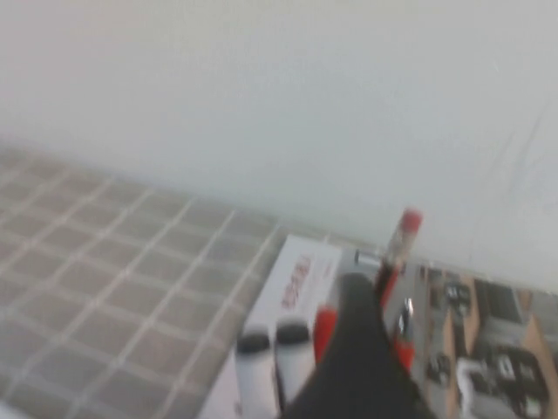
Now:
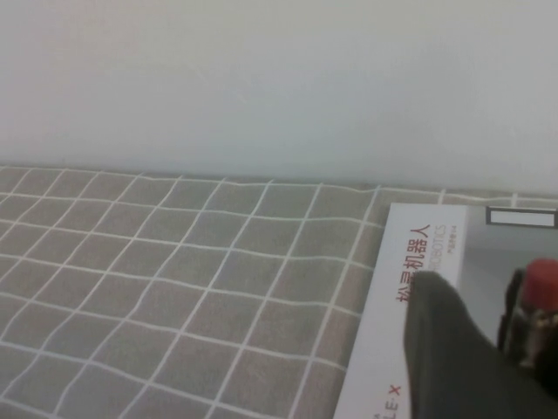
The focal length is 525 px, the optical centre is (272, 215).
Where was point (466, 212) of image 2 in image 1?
[341, 252]
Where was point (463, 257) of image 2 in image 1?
[333, 283]
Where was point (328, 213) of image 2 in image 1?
[236, 233]
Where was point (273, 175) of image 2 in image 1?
[194, 196]
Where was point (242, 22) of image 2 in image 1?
[203, 67]
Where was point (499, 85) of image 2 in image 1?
[380, 162]
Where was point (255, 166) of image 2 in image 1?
[181, 185]
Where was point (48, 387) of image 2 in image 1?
out of view
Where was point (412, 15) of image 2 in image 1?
[331, 97]
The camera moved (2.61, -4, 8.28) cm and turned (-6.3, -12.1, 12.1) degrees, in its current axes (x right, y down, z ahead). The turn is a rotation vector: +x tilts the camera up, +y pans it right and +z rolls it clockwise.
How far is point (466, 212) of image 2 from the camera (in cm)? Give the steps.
In image 1: (341, 252)
Lens distortion: small
With the camera's turn undone = (341, 252) rotated by (6.3, 12.1, -12.1) degrees = (459, 167)
Shift in y = 167 − 212 = -45 px
Pixels from centre = 167 − 215 = -48 px
Depth = (focal length × move down − pixels from centre × move ahead) ÷ shift = (525 × (-4) − (-48) × 8.28) ÷ (-45) = (-2100 − (-397.44)) ÷ (-45) = -1702.56 ÷ (-45) = 37.8 cm
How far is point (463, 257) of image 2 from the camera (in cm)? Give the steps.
In image 1: (333, 283)
Lens distortion: small
With the camera's turn undone = (333, 283) rotated by (6.3, 12.1, -12.1) degrees = (456, 200)
Shift in y = 200 − 257 = -57 px
Pixels from centre = 200 − 215 = -15 px
Depth = (focal length × move down − pixels from centre × move ahead) ÷ shift = (525 × (-4) − (-15) × 8.28) ÷ (-57) = (-2100 − (-124.2)) ÷ (-57) = -1975.8 ÷ (-57) = 34.7 cm
